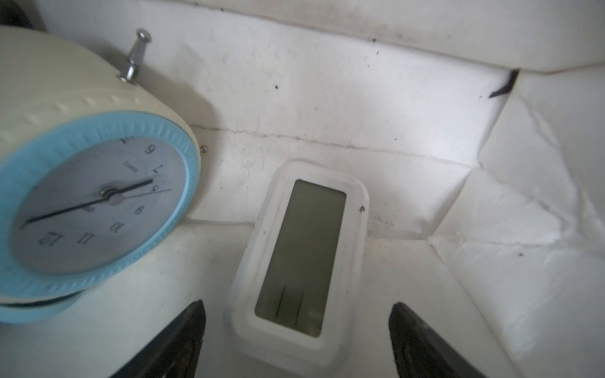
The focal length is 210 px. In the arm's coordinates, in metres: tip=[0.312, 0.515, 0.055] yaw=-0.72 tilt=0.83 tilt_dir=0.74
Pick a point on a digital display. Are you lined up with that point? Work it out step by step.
Digital display: pixel (301, 255)
Spot straight below the gripper: (296, 311)
Error right in the picture ≈ 0.001 m
Error up in the picture ≈ 0.023 m
Picture right, in the arm's axes = (cos(yaw), sin(yaw)) = (cos(-0.72), sin(-0.72)) = (0.752, -0.659)
Picture up, in the arm's axes = (-sin(yaw), cos(yaw)) = (0.659, 0.752)
Move = error right · picture right + error up · picture up = 0.001 · (0.752, -0.659) + 0.023 · (0.659, 0.752) = (0.016, 0.017) m
Goal = tip + move = (0.312, 0.515) + (0.016, 0.017) = (0.328, 0.532) m
Length of the move = √(0.016² + 0.017²) = 0.023 m
Lined up (within 0.02 m)? 0.023 ≥ 0.02, so no
